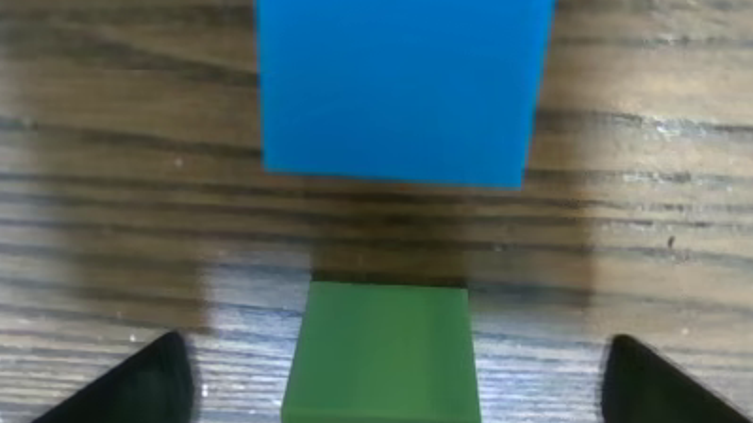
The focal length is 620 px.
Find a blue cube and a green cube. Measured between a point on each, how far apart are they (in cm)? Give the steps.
Blue cube: at (410, 27), depth ≈ 5.4 cm
Green cube: at (384, 393), depth ≈ 8.2 cm
Gap across the image ≈ 4.2 cm
Depth gap = 8.2 − 5.4 = 2.8 cm
Total distance = √(gap across the image² + depth gap²) = √(4.2² + 2.8²) = 5.0 cm
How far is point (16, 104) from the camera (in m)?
0.09
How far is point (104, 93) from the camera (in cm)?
8.8
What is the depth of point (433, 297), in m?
0.10
